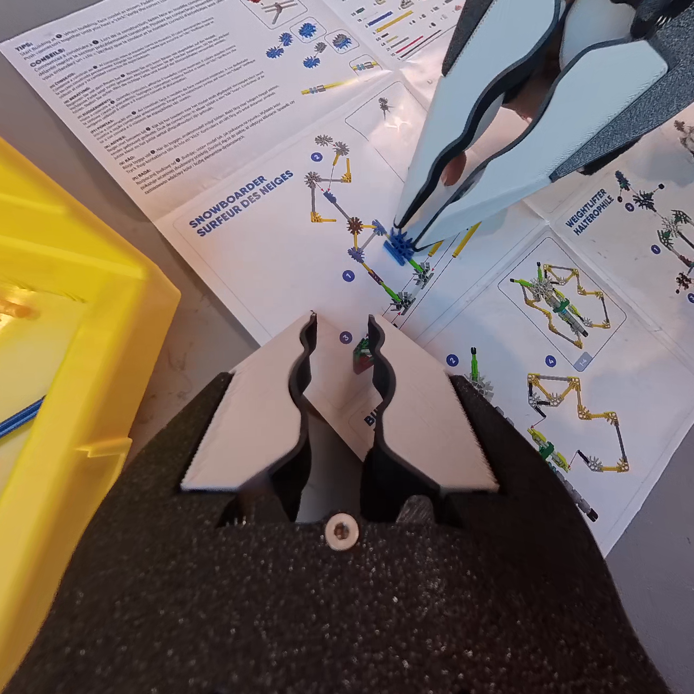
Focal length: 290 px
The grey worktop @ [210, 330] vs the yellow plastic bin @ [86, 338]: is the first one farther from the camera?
yep
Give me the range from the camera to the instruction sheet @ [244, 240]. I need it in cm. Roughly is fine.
I'd say 16cm.
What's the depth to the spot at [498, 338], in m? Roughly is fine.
Maybe 0.17m.
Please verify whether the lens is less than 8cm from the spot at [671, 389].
nope
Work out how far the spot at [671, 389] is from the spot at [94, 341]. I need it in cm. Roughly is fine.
29cm
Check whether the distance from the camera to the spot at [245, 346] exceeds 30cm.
nope
